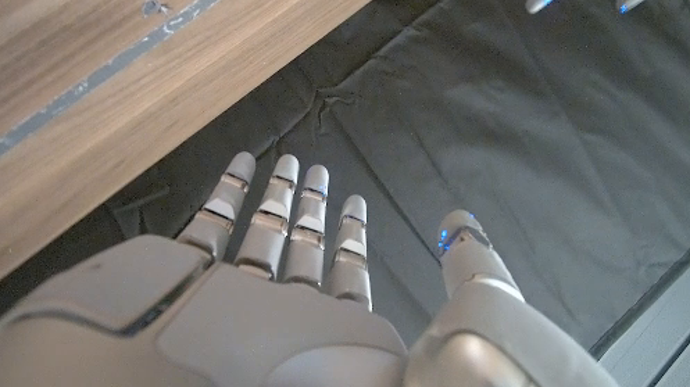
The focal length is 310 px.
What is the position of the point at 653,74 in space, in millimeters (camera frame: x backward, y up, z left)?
(-780, 251, -710)

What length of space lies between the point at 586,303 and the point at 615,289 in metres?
0.076

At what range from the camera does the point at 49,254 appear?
0.468 metres

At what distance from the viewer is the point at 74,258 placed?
0.479 meters

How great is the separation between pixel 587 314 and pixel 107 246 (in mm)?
962

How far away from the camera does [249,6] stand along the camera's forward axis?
319mm

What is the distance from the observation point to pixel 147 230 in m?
0.509

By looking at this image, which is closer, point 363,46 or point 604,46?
point 363,46

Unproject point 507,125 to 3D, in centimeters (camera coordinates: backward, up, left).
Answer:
(-68.5, 13.0, -34.0)

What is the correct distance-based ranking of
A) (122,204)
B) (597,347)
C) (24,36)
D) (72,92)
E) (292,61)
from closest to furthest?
(24,36)
(72,92)
(122,204)
(292,61)
(597,347)

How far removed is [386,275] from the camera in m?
0.613

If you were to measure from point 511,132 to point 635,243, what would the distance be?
37.2cm

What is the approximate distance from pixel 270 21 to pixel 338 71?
0.255 metres

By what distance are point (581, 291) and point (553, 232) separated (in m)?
0.136

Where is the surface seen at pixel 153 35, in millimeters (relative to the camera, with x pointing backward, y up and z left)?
(-251, 118, 157)

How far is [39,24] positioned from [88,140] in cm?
15.6

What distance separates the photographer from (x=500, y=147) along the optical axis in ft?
2.226

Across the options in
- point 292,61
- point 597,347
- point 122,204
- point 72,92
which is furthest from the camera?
point 597,347

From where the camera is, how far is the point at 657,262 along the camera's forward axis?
73.0cm

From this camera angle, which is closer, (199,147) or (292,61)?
(199,147)

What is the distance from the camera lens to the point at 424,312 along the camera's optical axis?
2.061ft

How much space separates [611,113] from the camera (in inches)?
29.31

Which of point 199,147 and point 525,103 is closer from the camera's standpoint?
point 199,147
